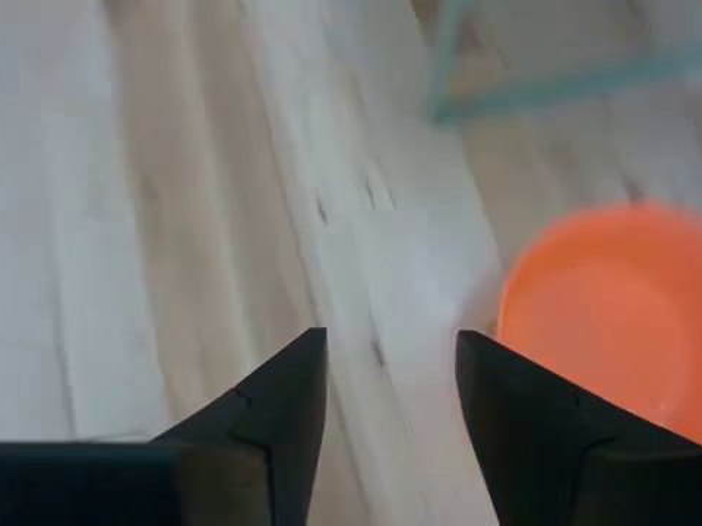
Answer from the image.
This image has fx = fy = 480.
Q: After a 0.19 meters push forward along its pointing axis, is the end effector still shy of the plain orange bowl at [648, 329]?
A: No
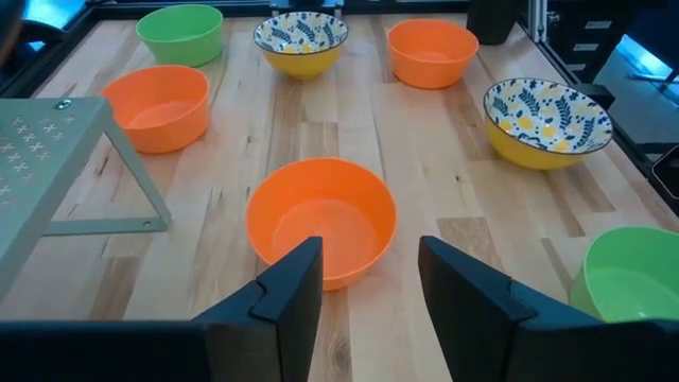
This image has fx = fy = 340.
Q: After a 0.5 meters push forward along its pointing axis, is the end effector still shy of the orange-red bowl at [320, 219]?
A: No
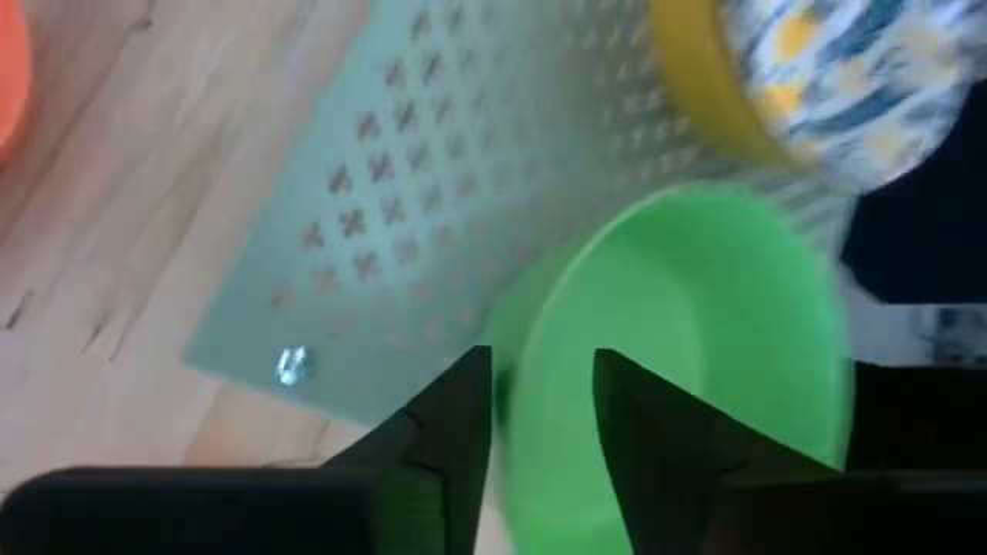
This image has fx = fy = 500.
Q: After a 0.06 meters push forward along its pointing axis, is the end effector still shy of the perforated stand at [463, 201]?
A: No
